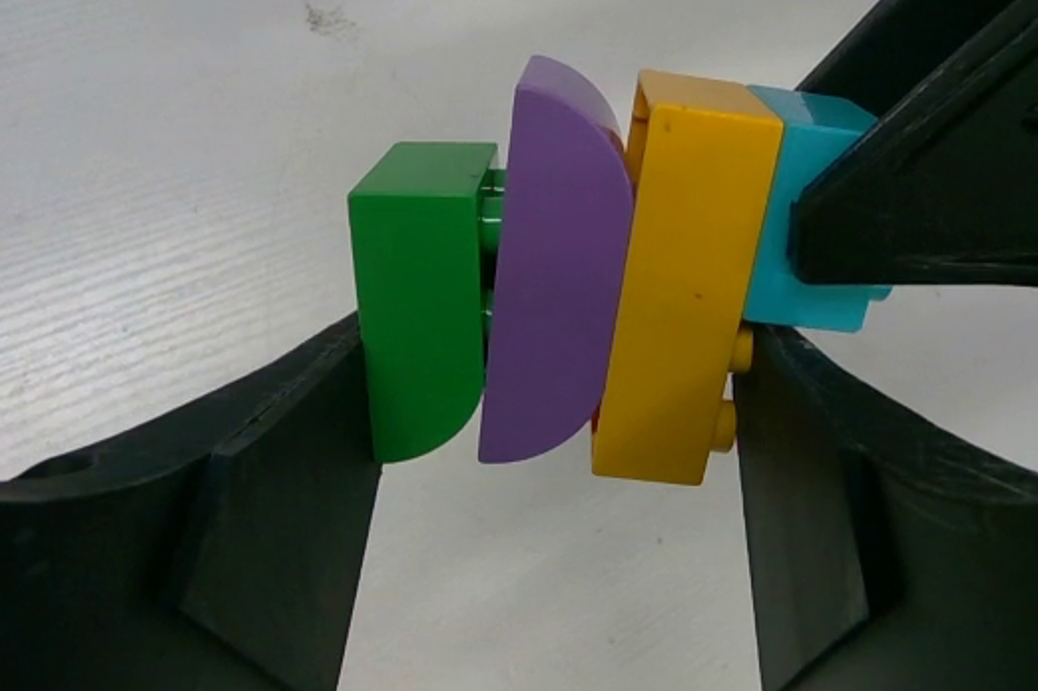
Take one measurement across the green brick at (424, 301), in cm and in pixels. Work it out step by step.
Real size ≈ 1.9 cm
Opposite edges: (357, 301), (481, 301)
Apparent size = 481 − 357 = 124 px
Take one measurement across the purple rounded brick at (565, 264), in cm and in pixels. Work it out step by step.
Real size ≈ 1.8 cm
Opposite edges: (499, 257), (622, 270)
Apparent size = √((622 − 499)² + (270 − 257)²) = 124 px
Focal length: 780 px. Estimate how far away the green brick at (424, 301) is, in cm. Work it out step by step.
Depth = focal length × real size / apparent size = 780 × 1.9 / 124 = 12.0 cm
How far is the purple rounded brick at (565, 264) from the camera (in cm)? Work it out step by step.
Depth = focal length × real size / apparent size = 780 × 1.8 / 124 = 11.3 cm
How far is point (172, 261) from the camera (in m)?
0.273
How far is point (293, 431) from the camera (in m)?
0.097
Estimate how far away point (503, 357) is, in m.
0.120
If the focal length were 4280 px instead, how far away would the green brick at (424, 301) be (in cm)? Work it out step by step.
Depth = focal length × real size / apparent size = 4280 × 1.9 / 124 = 65.6 cm
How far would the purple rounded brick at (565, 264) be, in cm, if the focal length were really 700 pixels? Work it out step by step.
Depth = focal length × real size / apparent size = 700 × 1.8 / 124 = 10.2 cm
